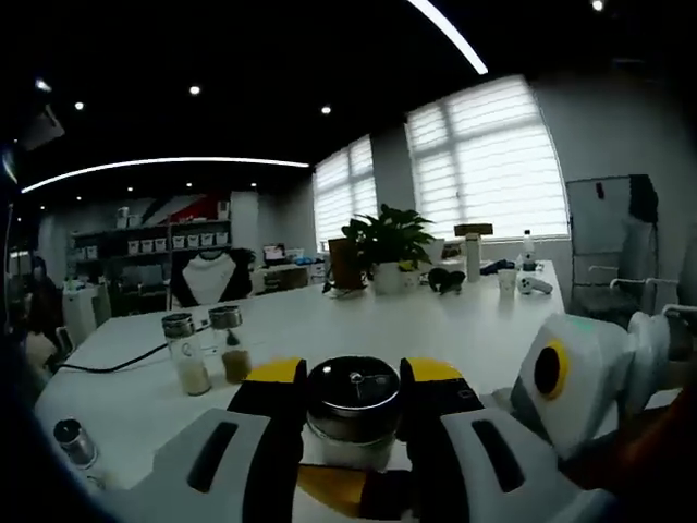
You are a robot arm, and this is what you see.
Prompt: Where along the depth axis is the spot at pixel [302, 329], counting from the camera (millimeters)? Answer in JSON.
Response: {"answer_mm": 563}

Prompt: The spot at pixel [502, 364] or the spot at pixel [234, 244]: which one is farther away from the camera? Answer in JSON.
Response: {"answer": "spot at pixel [234, 244]"}

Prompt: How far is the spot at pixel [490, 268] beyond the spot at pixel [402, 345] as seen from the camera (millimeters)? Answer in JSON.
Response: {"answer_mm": 657}

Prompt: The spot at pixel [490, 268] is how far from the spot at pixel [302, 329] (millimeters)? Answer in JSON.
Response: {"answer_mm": 1012}

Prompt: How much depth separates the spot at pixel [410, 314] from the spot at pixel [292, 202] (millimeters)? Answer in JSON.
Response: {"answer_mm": 4529}

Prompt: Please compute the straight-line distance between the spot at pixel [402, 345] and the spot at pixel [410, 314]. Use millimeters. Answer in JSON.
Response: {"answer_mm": 211}

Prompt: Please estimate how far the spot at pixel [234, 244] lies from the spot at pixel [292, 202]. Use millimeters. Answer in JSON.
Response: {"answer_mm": 1672}

